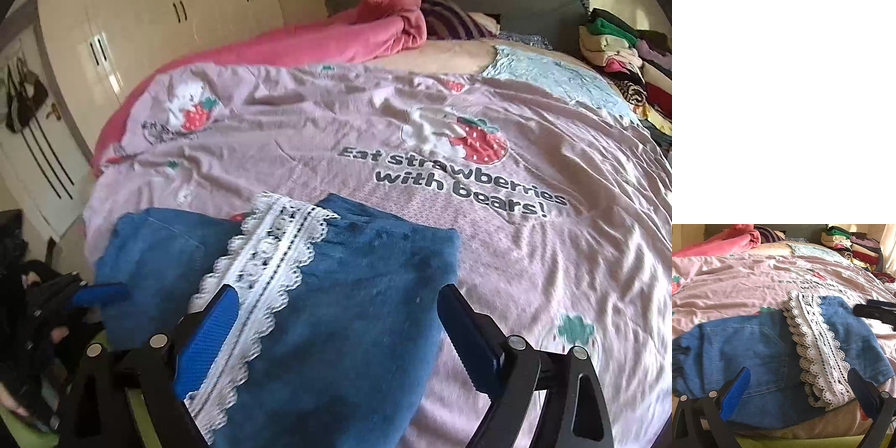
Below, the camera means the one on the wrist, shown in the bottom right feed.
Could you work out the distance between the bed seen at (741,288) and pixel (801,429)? 329 mm.
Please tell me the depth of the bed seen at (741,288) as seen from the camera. 292 mm.
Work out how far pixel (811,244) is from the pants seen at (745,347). 1810 mm.
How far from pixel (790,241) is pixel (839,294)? 1615 mm.
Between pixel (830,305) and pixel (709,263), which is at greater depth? Pixel (709,263).
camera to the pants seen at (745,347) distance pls 158 mm.
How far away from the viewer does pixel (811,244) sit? 1324 mm.
